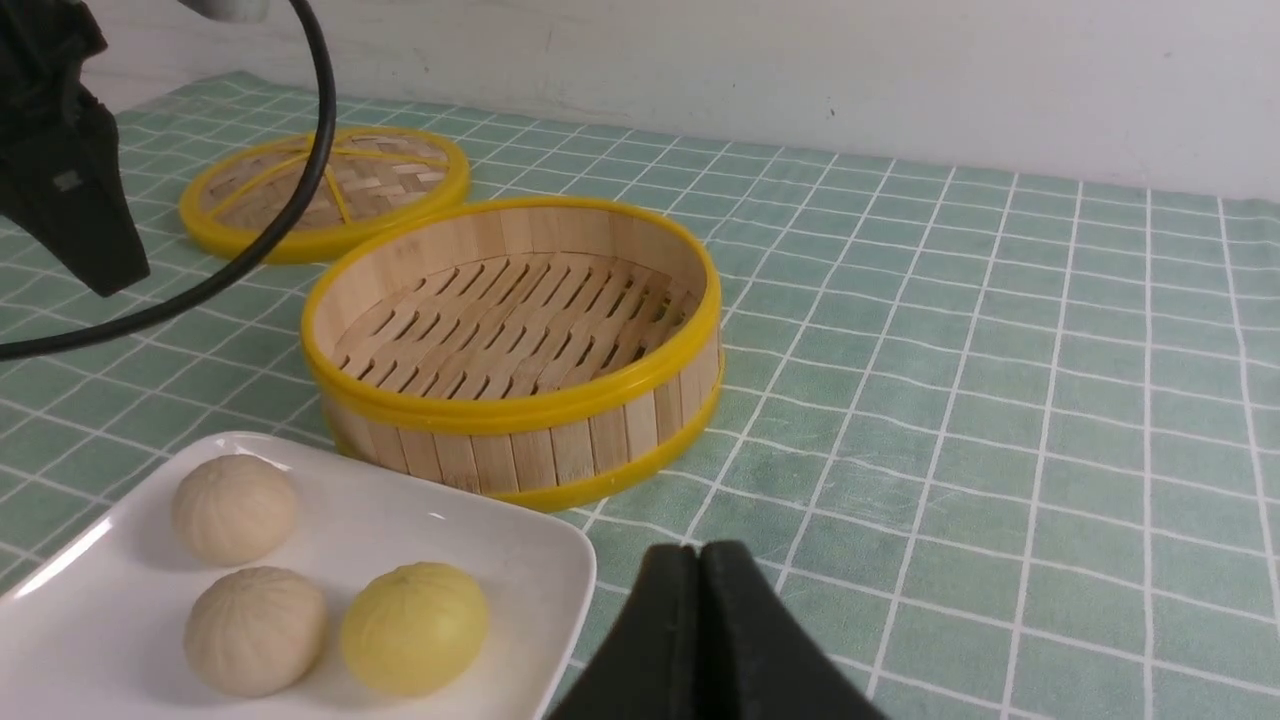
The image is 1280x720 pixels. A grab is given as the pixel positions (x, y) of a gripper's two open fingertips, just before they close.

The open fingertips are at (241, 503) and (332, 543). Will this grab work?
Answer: No

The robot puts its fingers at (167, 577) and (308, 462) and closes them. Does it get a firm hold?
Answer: Yes

